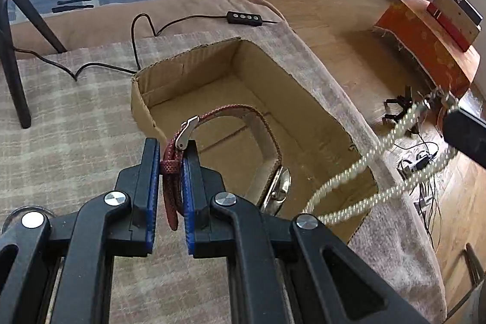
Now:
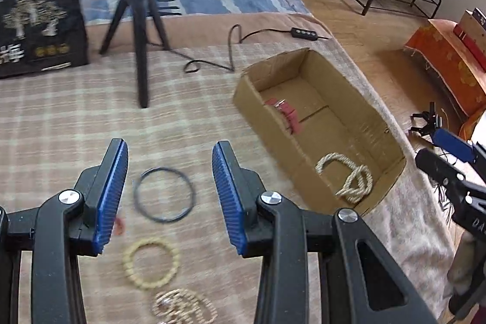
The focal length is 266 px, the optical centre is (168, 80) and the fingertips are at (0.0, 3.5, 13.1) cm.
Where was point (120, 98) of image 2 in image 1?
out of view
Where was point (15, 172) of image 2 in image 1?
out of view
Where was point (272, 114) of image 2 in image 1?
[164, 137]
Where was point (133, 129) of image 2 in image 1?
[8, 155]
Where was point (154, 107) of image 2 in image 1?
[34, 127]
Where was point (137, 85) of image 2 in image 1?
[14, 102]
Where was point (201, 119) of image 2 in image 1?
[87, 142]
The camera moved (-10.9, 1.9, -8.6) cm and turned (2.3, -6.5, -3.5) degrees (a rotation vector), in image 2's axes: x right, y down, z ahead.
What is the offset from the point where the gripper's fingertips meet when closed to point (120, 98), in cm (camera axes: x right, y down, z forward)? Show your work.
In image 1: out of view, so can't triangulate
Estimated depth ≈ 38.6 cm
Right of the camera = (x − centre x) × depth / focal length = (120 − 168) × 38.6 / 266 = -7.0 cm
Down from the camera = (y − centre y) × depth / focal length = (98 − 80) × 38.6 / 266 = 2.6 cm
Offset = (right, down, depth) − fingertips = (-7.0, 2.6, 38.6) − (0.0, 3.5, 13.1) = (-7.0, -0.9, 25.5) cm
Is that point where the fingertips would close? no
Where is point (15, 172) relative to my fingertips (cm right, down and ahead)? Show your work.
In image 1: out of view, so can't triangulate
Estimated depth ≈ 28.3 cm
Right of the camera ≈ -19.4 cm
Down from the camera ≈ 11.7 cm
Offset = (right, down, depth) − fingertips = (-19.4, 11.7, 28.3) − (0.0, 3.5, 13.1) = (-19.4, 8.2, 15.2) cm
Is that point where the fingertips would close? no
